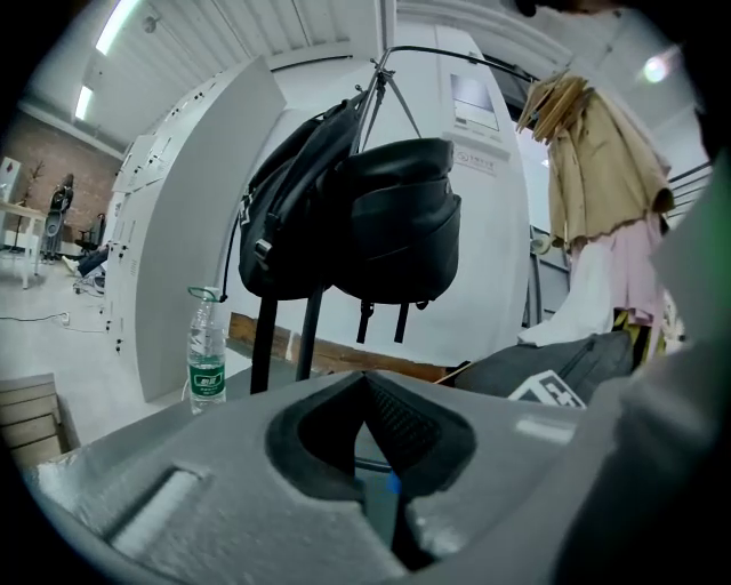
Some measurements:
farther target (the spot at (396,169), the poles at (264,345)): The poles at (264,345)
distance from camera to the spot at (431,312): 69.6 centimeters
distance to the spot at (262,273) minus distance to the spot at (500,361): -9.1 centimeters
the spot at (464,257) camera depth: 69.6 centimeters
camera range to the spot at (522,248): 66.3 centimeters
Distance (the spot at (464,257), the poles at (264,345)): 78.4 centimeters
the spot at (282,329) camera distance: 73.0 centimeters
